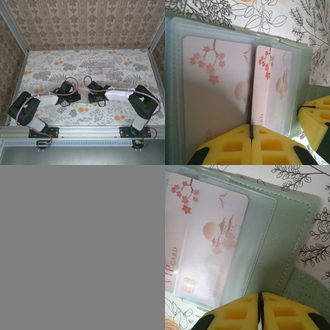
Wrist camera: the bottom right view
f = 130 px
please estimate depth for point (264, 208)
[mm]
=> 85 millimeters
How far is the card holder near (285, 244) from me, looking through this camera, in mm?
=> 84 millimeters
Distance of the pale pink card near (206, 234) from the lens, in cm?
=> 9.8 centimeters
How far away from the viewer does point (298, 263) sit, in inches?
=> 3.4 inches
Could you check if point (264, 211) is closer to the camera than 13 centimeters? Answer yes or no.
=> Yes
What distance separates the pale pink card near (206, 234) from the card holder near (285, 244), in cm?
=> 5.5 centimeters
